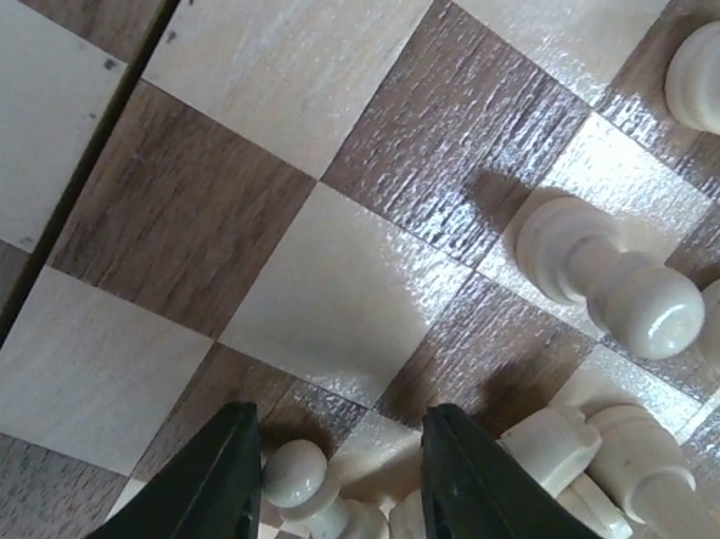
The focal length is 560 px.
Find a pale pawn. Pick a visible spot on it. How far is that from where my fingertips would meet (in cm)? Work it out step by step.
Where the fingertips would meet: at (341, 439), depth: about 9.5 cm
Pale pawn: at (572, 254), depth: about 8.0 cm
Ahead = object depth - fingertip depth = 8.0 - 9.5 = -1.5 cm
Right of the fingertips: about 3.3 cm
Down from the fingertips: about -3.2 cm
Total distance = sqrt(ahead^2 + right^2 + down^2) = sqrt((-1.5)^2 + 3.3^2 + (-3.2)^2) = 4.8 cm
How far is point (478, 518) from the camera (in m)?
0.061
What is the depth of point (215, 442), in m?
0.075
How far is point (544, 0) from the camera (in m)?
0.077
